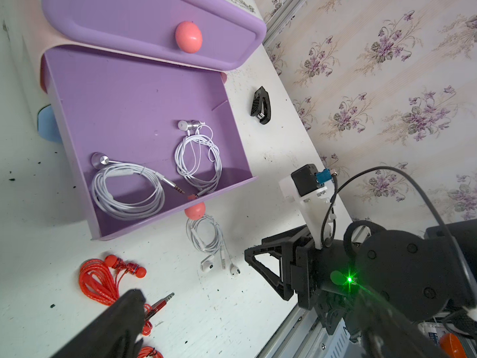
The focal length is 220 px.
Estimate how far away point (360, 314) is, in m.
0.093
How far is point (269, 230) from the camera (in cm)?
44.8
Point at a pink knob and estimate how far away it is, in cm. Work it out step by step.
Position in the image: (187, 31)
Endpoints: (175, 37), (202, 37)
Apparent size = 202 - 175 = 27 px
Actual size ≈ 2.2 cm
Distance = focal length × actual size / apparent size = 220 × 2.2 / 27 = 17.9 cm
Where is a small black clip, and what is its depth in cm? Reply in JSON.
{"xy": [262, 110], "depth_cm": 58.1}
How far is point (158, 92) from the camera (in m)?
0.284
